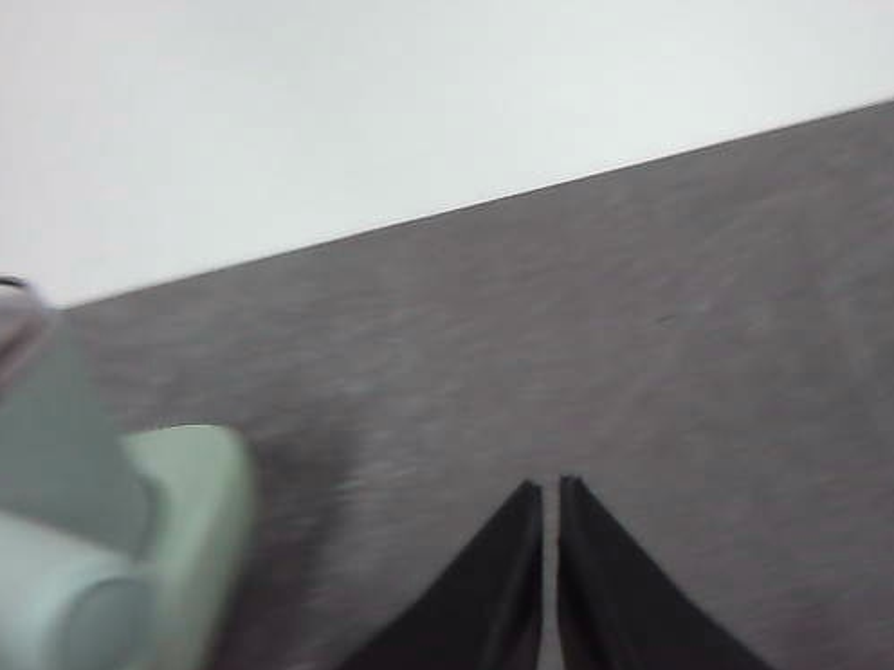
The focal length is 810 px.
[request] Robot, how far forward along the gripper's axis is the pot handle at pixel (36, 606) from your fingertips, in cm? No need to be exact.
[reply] 4
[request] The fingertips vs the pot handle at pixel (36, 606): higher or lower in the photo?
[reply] higher
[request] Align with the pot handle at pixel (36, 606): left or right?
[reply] left
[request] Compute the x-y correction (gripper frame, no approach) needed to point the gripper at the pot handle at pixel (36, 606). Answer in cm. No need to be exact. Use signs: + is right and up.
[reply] (-11, -5)
